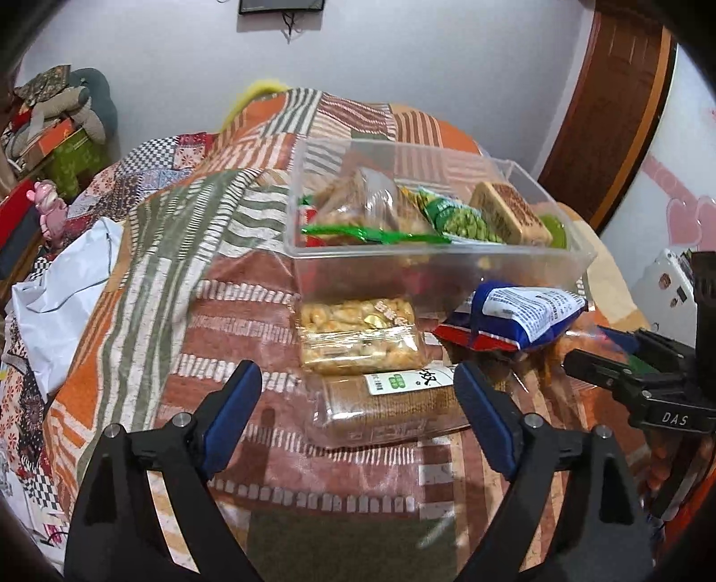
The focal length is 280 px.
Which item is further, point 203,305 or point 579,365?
point 203,305

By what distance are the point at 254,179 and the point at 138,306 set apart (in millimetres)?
183

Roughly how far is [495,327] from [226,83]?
1.546m

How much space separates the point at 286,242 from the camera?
5.56 inches

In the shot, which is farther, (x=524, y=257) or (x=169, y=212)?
(x=169, y=212)

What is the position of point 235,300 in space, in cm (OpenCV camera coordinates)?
(-9.7, 0.9, 20.0)

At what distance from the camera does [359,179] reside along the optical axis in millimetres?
163

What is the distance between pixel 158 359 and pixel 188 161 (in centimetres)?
78.8

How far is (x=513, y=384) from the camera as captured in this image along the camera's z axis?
16.8 cm

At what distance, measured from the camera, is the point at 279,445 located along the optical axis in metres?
0.134

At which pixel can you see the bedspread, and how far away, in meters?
(148, 250), 0.206 meters

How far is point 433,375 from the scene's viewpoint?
14.0 cm

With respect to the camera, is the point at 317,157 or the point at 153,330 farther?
the point at 317,157

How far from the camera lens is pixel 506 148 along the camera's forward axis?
1695mm

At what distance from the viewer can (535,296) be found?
13.7 cm

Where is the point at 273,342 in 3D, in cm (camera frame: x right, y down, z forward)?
(-6.0, 3.7, 18.3)

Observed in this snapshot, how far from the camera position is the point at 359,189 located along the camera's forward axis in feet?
0.523

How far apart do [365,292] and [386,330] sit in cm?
2.8
